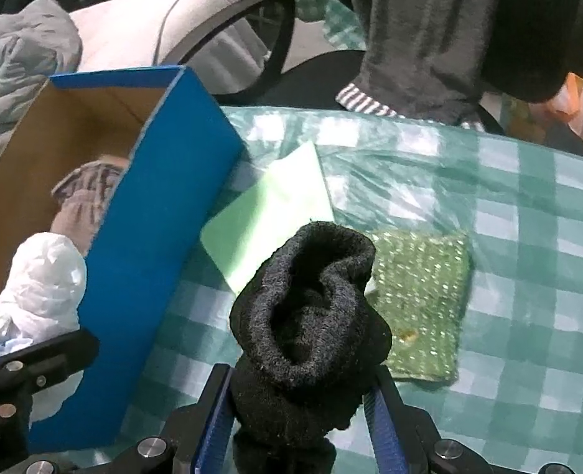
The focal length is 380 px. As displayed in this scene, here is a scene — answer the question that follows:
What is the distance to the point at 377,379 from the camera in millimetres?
102

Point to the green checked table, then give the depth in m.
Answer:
[565, 227], 0.245 m

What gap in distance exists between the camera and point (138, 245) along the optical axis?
0.863 ft

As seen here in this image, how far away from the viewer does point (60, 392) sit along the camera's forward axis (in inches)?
5.37

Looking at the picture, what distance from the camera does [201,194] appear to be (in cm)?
32.0

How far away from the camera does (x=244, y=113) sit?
37.1 cm

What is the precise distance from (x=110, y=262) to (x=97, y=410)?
0.402 ft

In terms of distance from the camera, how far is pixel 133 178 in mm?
240

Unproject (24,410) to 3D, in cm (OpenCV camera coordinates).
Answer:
(-9.0, 5.4, 9.6)

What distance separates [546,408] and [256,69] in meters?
1.319

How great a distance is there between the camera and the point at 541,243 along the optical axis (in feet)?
0.812

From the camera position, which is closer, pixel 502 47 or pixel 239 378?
pixel 239 378

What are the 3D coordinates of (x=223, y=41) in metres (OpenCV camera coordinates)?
(-0.218, -0.630, 1.105)

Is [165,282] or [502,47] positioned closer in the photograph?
[165,282]

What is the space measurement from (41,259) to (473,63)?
54.6 centimetres

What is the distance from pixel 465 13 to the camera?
1.391 feet

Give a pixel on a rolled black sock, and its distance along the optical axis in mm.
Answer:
(310, 326), 94 mm

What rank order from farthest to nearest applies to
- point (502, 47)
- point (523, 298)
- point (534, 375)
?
1. point (502, 47)
2. point (523, 298)
3. point (534, 375)

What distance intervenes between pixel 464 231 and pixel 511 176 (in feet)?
0.217
